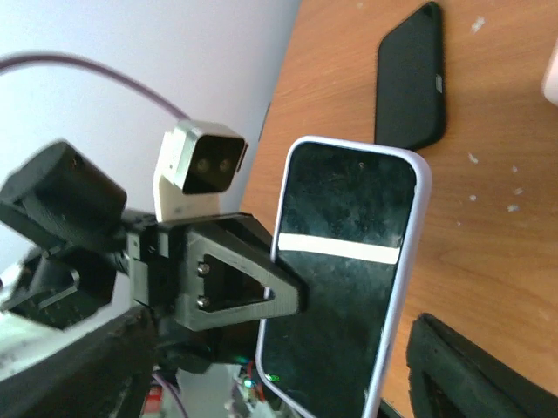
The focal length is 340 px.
**Moving the white case at pixel column 421, row 169 so it sits at the phone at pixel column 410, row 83: farther from the camera, or closer to the camera?
Options: closer | farther**
farther

**Image-frame direction for moving the white case at pixel column 421, row 169 into line with the gripper: left or right?
Options: left | right**
left

**Along the horizontal axis, is the end effector left of the phone?
Options: Yes | No**
Yes

